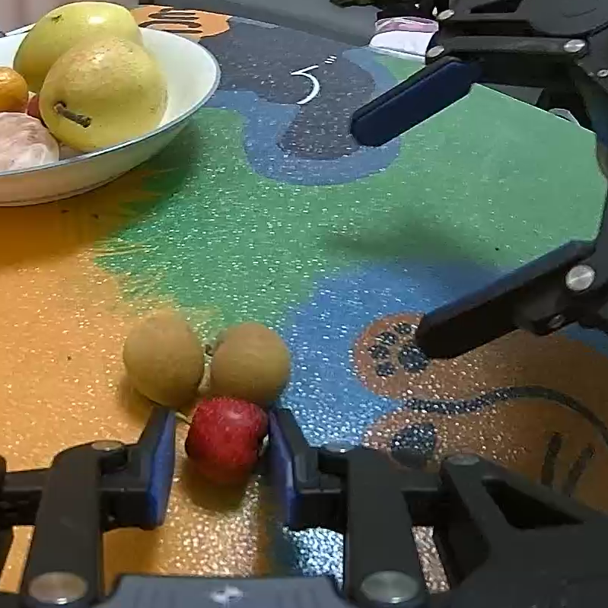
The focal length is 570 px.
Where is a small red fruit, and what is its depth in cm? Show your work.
Pixel: (227, 437)
Edge pixels: (210, 483), (237, 399)
Span in pixels = √((237 - 210)² + (483 - 399)²) = 88 px
Physical span ≈ 2.4 cm
Distance = focal length · physical span / span in pixels = 570 · 2.4 / 88 = 15.5 cm
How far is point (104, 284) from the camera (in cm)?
22.0
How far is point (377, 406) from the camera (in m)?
0.18
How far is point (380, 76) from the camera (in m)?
0.39
